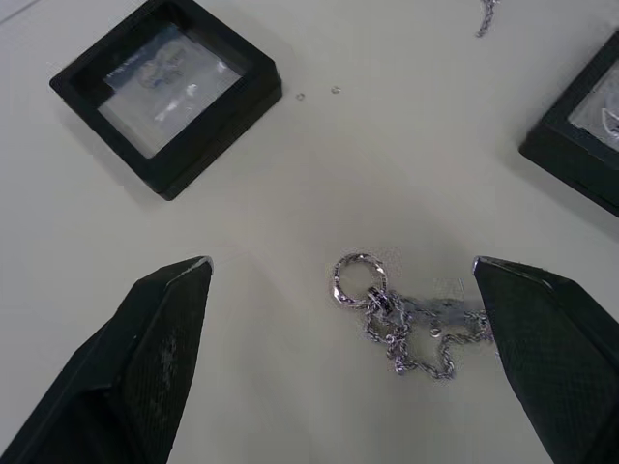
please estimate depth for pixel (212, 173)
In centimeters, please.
16.5

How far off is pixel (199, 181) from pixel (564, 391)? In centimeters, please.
14.3

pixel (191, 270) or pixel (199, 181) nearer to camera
pixel (191, 270)

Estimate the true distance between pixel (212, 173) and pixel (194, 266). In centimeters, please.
8.2

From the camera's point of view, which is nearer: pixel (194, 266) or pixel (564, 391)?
pixel (564, 391)

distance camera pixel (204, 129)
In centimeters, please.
15.4

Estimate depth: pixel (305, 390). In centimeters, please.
12.7

